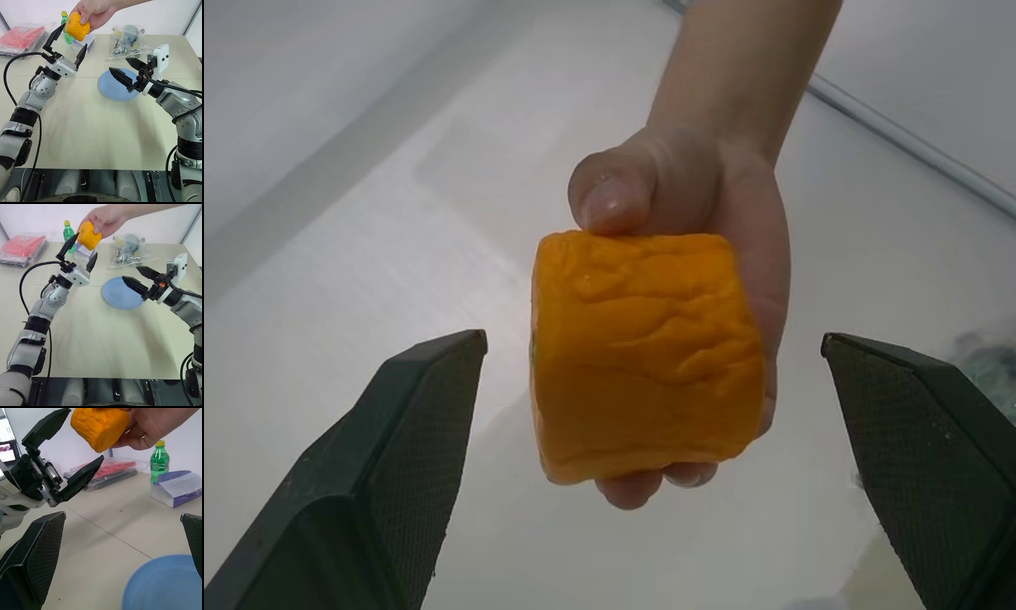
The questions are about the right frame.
Q: how wide the fruit at x=642, y=350 is (centimetres)? Leave out the unit.
A: 4.9
Q: Say the depth of the fruit at x=642, y=350. [centimetres] Leave out the unit.
A: 10.0
